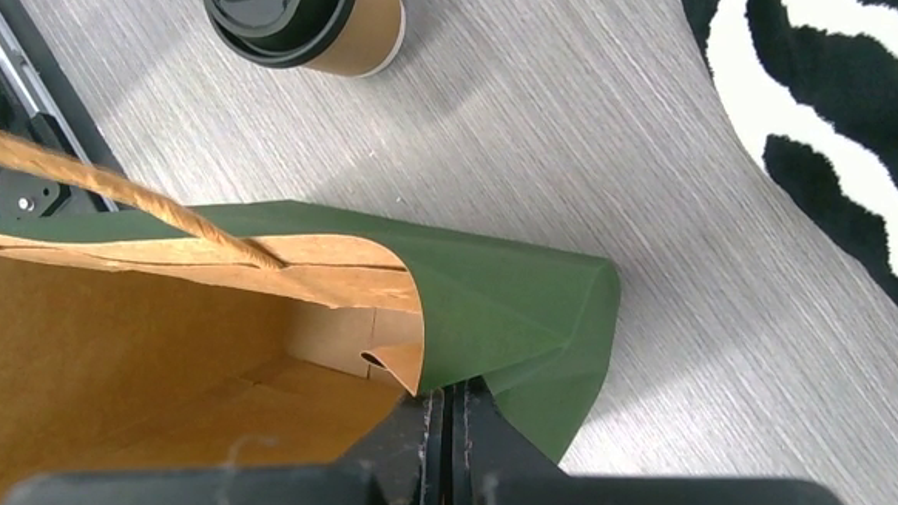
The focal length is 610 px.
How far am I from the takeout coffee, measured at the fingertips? About 0.217 metres.
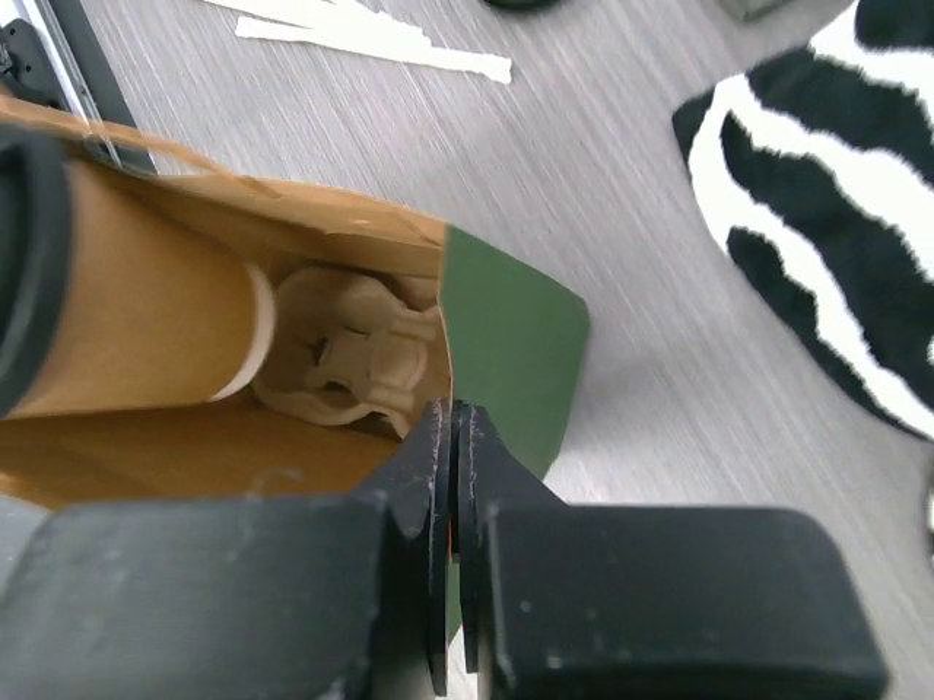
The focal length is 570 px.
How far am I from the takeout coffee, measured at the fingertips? About 0.097 metres.
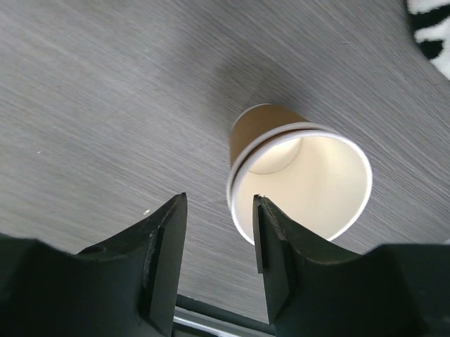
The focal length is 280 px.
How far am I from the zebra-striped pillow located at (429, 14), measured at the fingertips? About 0.205 metres.
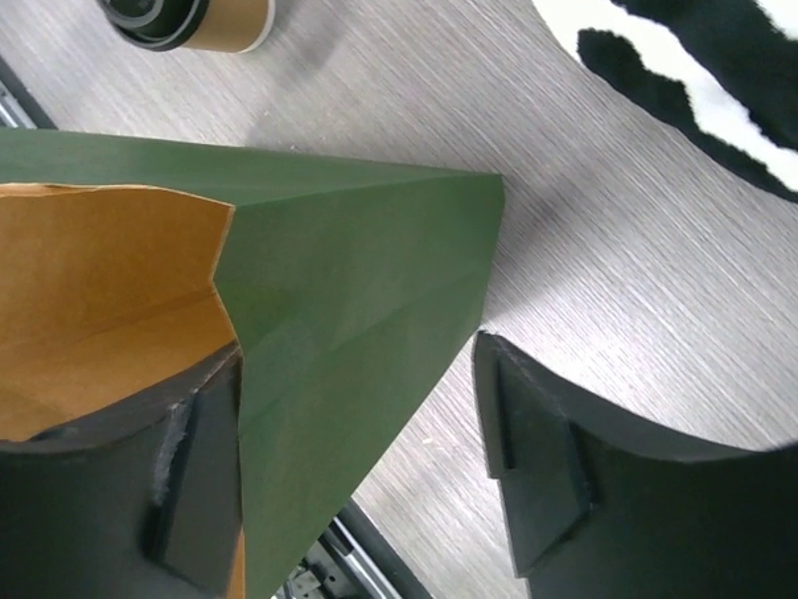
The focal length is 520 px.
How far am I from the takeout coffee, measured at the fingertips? About 0.262 metres.
